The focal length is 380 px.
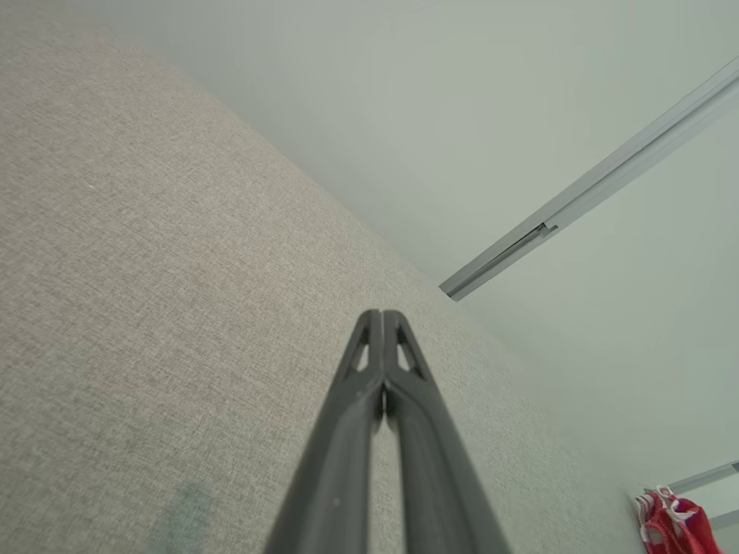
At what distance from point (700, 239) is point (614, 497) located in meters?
0.560

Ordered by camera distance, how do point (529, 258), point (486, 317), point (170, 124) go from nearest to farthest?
point (170, 124) → point (529, 258) → point (486, 317)

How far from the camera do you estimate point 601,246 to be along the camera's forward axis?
73.8 cm

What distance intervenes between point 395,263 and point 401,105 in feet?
1.141

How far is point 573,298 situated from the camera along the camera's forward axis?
0.809 m

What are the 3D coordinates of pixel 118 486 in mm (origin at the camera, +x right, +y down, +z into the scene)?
(-95, 80, 142)

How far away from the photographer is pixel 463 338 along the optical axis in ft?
1.387

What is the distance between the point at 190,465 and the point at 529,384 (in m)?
0.434

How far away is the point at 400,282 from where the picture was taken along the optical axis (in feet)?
1.331

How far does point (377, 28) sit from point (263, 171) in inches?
14.97

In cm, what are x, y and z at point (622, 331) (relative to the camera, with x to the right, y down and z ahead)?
(59.5, 12.7, 83.8)

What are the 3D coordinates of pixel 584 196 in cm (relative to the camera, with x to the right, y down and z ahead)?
(40.9, -15.4, 69.3)

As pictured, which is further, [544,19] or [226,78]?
[226,78]

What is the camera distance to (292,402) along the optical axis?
0.215m

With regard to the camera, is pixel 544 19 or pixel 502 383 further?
pixel 544 19

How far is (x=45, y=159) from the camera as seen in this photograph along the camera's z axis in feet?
0.691

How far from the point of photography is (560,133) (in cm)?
63.7

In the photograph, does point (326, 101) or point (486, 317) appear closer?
point (326, 101)

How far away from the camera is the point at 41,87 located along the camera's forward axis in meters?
0.243

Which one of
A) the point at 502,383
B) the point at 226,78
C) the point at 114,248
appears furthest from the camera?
the point at 226,78

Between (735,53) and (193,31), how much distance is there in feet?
2.788

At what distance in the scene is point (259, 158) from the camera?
0.377m

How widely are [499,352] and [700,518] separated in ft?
1.035
